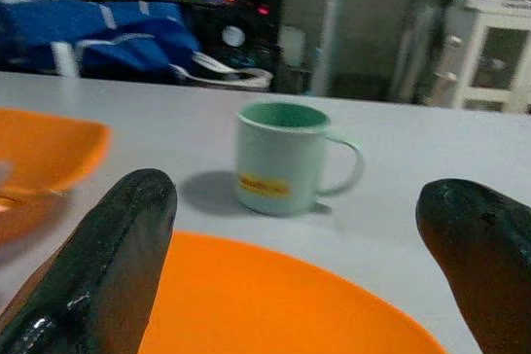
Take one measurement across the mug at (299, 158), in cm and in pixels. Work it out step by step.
Actual size ≈ 10.1 cm
Edge pixels: (298, 212), (301, 105)
Size in the image = sqrt((301 - 298)^2 + (212 - 105)^2) = 107 px
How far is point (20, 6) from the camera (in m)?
0.68
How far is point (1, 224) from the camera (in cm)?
23.8
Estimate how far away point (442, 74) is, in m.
0.93
